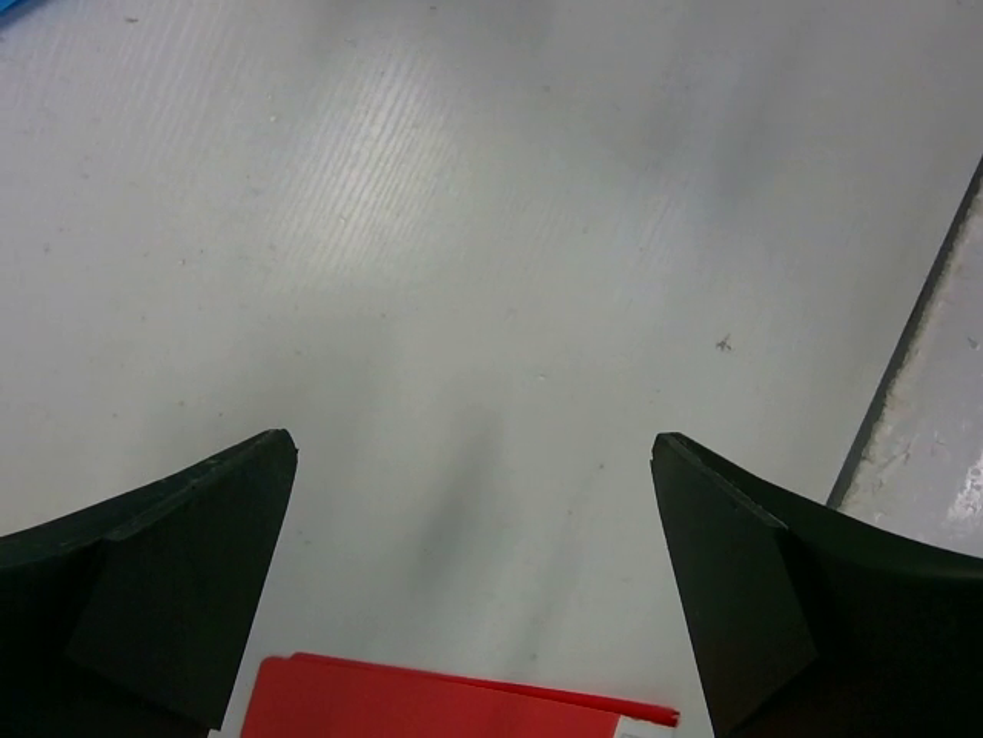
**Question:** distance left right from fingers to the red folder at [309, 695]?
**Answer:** Probably 90 mm left.

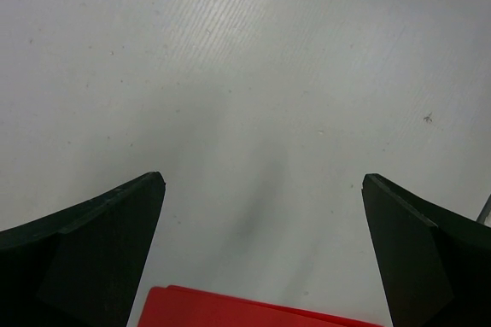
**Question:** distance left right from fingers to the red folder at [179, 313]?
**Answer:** Probably 80 mm left.

